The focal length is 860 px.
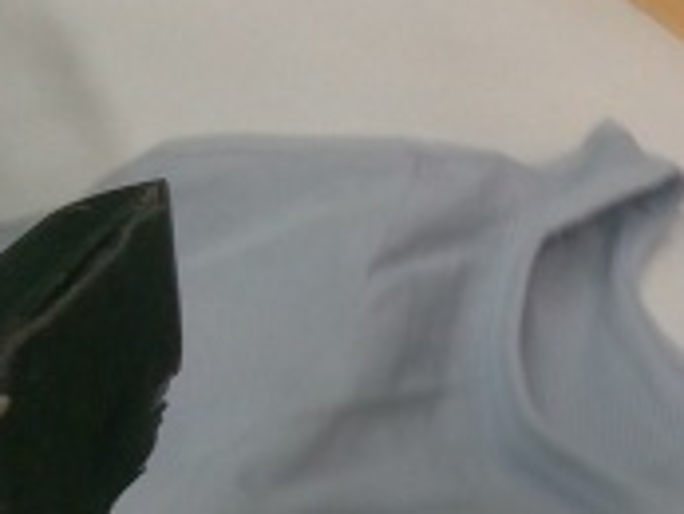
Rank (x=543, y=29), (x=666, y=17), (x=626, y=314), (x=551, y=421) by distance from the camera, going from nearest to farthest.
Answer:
(x=551, y=421)
(x=626, y=314)
(x=543, y=29)
(x=666, y=17)

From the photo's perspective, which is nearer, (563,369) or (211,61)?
(563,369)

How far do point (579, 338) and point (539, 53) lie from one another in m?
0.202

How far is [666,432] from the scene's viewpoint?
26.9 cm

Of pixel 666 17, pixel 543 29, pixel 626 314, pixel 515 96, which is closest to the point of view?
pixel 626 314

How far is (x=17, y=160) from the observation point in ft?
1.209

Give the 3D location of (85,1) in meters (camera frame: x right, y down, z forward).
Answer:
(-0.133, -0.134, 0.457)

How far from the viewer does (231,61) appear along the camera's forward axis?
426mm

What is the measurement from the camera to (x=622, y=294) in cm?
30.8

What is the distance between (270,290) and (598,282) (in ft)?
0.397

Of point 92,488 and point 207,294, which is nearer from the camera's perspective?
point 92,488

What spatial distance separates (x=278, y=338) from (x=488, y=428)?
0.222ft

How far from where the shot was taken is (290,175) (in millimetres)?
303

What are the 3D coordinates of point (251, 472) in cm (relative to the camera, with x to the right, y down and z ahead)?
(-2.2, 5.3, 22.4)

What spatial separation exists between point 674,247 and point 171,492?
0.220 metres

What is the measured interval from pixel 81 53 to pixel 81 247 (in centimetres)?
37.2

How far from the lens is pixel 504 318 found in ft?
0.912

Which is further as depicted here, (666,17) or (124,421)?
(666,17)

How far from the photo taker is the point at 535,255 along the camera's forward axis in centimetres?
29.3

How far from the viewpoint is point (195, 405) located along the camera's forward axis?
9.74 inches

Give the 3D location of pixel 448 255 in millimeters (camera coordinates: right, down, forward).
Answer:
(36, -1, 289)

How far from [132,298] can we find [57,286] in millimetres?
11

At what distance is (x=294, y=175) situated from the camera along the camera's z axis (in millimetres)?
303
